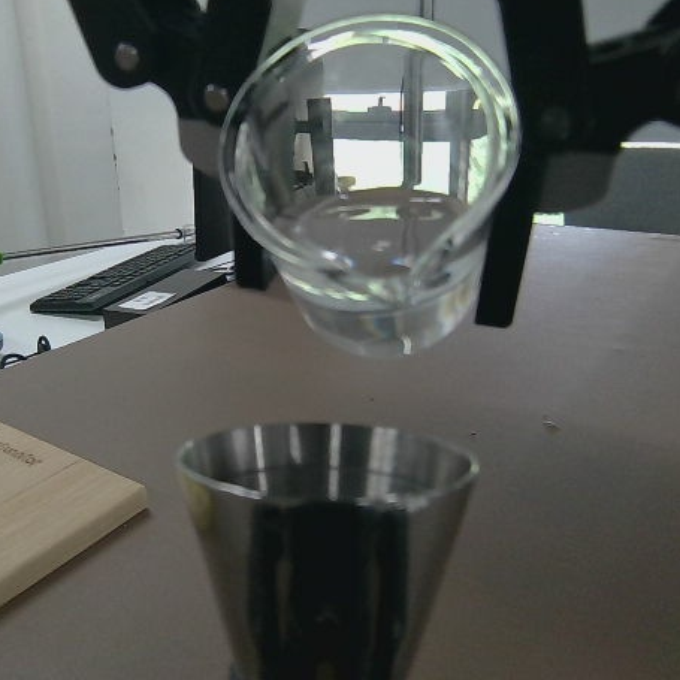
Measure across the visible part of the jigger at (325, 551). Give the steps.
Real size ≈ 3.4 cm
Opposite edges: (203, 551), (449, 551)
Size in pixels = 449 − 203 = 246 px
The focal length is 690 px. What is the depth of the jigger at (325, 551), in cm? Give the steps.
Depth = focal length × real size / size in pixels = 690 × 3.4 / 246 = 9.5 cm
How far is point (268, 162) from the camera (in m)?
0.147
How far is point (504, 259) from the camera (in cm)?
15.4
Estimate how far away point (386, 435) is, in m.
0.118
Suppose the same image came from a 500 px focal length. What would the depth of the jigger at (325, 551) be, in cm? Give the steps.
Depth = focal length × real size / size in pixels = 500 × 3.4 / 246 = 6.9 cm
